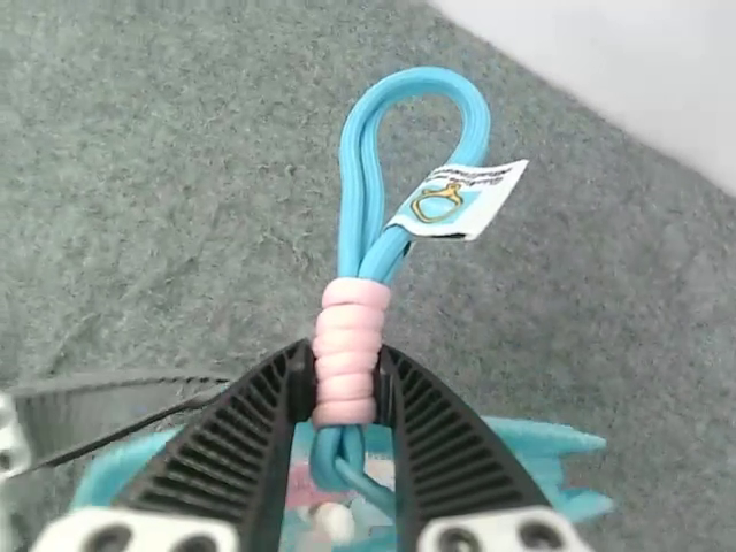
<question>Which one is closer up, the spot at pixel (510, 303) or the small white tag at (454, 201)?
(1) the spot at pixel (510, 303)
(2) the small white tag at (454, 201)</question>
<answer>2</answer>
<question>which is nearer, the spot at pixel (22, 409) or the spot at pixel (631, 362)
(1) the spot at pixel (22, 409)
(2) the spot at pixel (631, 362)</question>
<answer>1</answer>
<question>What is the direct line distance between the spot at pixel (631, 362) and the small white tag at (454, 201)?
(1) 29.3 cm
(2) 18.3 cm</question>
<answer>1</answer>
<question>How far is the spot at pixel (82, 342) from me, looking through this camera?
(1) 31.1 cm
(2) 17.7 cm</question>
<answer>1</answer>
